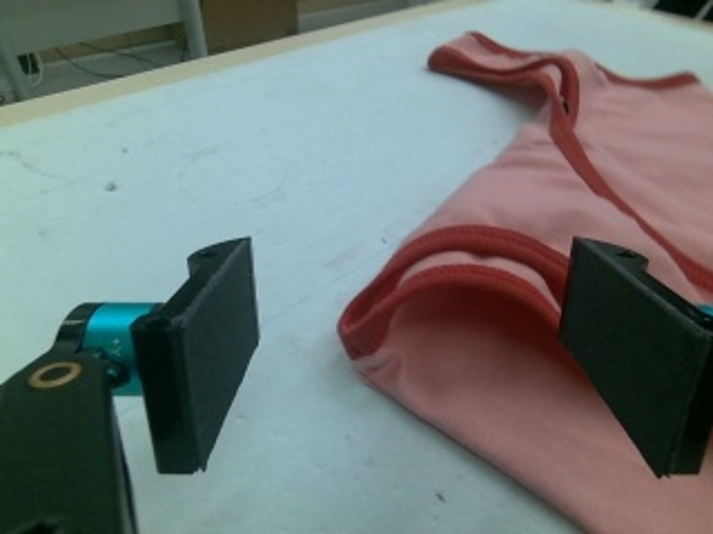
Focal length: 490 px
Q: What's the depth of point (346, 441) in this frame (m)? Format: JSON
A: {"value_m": 0.13}
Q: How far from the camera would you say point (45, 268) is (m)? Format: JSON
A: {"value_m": 0.18}
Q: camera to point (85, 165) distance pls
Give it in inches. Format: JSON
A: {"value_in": 9}
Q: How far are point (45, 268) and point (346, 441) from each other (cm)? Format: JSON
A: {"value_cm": 13}
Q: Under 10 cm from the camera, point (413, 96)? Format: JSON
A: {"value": false}
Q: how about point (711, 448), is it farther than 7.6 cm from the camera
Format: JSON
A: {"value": true}
